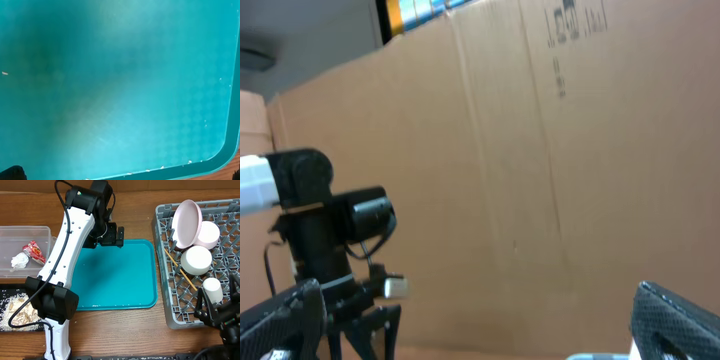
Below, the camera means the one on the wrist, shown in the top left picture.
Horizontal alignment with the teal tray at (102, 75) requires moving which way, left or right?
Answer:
Pretty sure it's left.
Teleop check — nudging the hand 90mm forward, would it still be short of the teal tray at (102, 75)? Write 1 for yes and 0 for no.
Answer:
1
